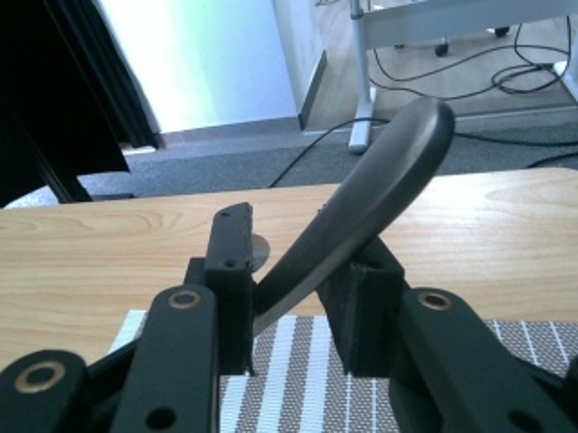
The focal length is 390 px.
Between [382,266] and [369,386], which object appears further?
[369,386]

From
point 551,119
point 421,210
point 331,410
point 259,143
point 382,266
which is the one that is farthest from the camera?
point 259,143

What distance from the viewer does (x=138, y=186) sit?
1.722 meters

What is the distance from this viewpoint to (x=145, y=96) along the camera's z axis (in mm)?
1858

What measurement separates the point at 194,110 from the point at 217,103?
13.6 cm

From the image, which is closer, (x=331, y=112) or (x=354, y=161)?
(x=354, y=161)

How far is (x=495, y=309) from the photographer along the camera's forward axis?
229 mm

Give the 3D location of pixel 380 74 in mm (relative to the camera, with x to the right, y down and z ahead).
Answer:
(440, -694, 1967)

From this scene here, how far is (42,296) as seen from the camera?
31.8cm

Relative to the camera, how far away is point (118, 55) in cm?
173.5

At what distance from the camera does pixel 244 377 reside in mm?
226

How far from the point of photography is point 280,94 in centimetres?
168.9

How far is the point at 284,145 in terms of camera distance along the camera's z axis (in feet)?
5.549

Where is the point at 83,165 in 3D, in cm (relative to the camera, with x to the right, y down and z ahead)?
(-78.3, -19.7, 142.3)

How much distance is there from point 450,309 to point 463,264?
0.661ft

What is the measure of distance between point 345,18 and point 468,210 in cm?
293.1

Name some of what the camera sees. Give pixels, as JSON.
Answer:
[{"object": "knife", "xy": [374, 190]}]

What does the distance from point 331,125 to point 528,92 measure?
2.419 feet
